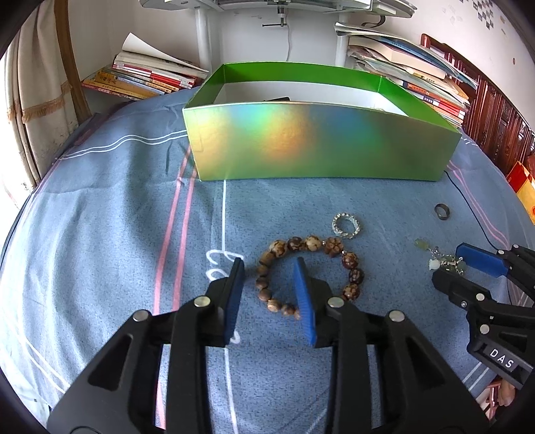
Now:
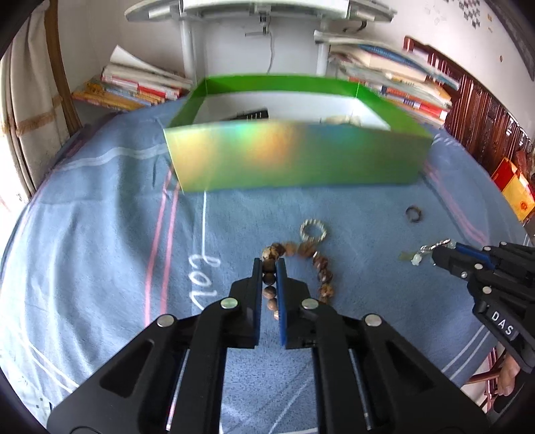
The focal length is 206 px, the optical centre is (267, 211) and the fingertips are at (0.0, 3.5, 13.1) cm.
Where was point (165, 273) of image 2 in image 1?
[178, 269]
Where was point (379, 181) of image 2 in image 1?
[406, 177]
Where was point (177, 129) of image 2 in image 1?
[196, 109]
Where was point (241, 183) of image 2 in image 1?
[265, 172]
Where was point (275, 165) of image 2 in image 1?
[300, 153]
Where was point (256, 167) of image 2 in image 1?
[281, 154]
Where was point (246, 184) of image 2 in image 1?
[271, 174]
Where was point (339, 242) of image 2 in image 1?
[373, 238]
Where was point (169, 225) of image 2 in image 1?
[183, 215]
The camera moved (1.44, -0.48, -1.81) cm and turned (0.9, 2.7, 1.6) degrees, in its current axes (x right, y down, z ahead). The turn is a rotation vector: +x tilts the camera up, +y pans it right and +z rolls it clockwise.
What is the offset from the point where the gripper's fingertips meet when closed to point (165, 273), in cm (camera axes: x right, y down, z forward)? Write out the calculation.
Match in image 1: (178, 269)
Lens distortion: too large to triangulate
Depth by eye ≈ 14.2 cm
Right of the camera ≈ -8.0 cm
Down from the camera ≈ 4.8 cm
Offset = (right, down, depth) - fingertips = (-8.0, 4.8, 14.2) - (0.0, 3.5, 13.1) = (-8.0, 1.3, 1.1) cm
Between the fingers? no
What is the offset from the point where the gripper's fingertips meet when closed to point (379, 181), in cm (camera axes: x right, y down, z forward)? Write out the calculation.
Match in image 1: (406, 177)
Lens distortion: too large to triangulate
Depth by eye ≈ 20.8 cm
Right of the camera ≈ 12.8 cm
Down from the camera ≈ -3.4 cm
Offset = (right, down, depth) - fingertips = (12.8, -3.4, 20.8) - (0.0, 3.5, 13.1) = (12.8, -6.9, 7.7) cm
Between the fingers? no
